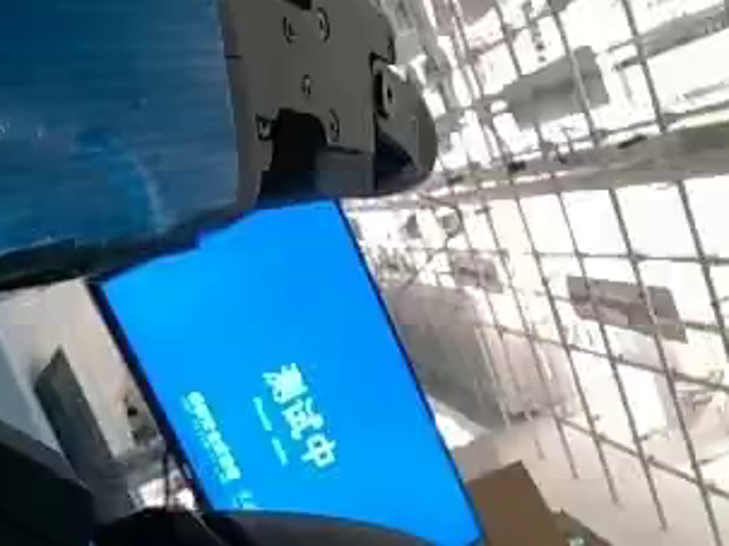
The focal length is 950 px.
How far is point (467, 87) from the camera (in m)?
4.728
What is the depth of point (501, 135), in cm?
481.3
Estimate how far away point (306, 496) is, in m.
1.294
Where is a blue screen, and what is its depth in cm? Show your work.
Pixel: (287, 390)
Endpoints: (181, 460), (408, 360)
Size in pixels = sqrt((408 - 181)**2 + (460 - 360)**2) = 248 px
Real size ~ 33.5 cm
Depth = focal length * real size / size in pixels = 950 * 33.5 / 248 = 128.3 cm
